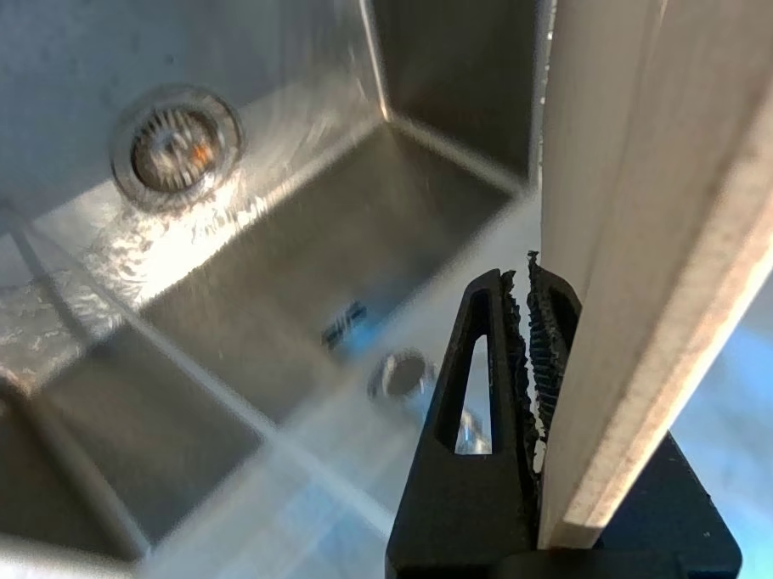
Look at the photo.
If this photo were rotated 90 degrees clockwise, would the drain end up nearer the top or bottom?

top

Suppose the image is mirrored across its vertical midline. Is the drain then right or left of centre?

right

